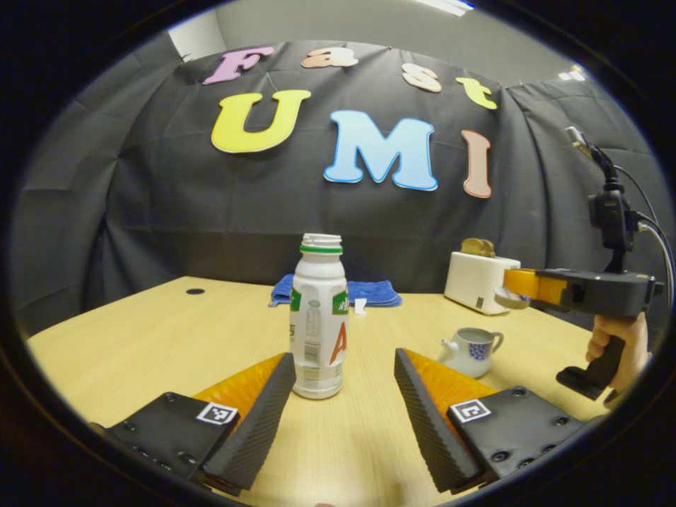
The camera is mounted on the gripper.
Question: What's the distance to the surface at (184, 172) from the camera position in cm?
Answer: About 59.0 cm from the camera.

Question: Estimate how far from the lens the surface at (160, 235) is. Report lengths in cm.
Answer: It's roughly 61.0 cm from the lens.

Question: Is it more than 40 cm from the camera to the surface at (322, 247)?
Answer: no

Question: Work out how far the surface at (344, 419) is from the camera's viewpoint. Report lengths in cm.
Answer: Around 17.6 cm.

